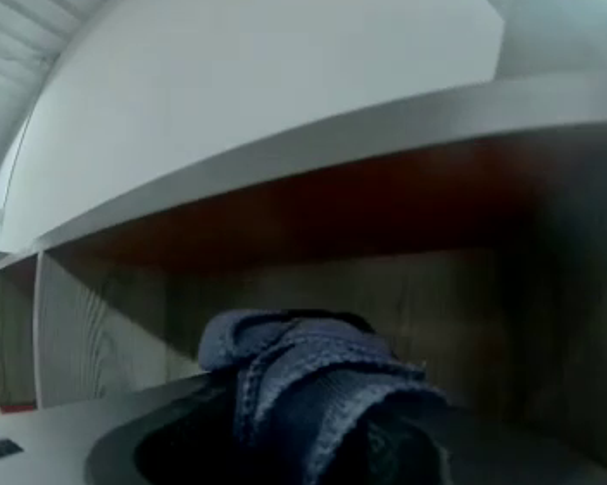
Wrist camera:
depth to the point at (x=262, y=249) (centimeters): 14
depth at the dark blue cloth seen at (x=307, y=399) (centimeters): 8
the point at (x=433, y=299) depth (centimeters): 16
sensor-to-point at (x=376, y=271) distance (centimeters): 17
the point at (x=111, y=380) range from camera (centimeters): 14
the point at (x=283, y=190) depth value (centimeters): 6
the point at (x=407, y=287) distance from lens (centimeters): 16
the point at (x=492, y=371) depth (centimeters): 13
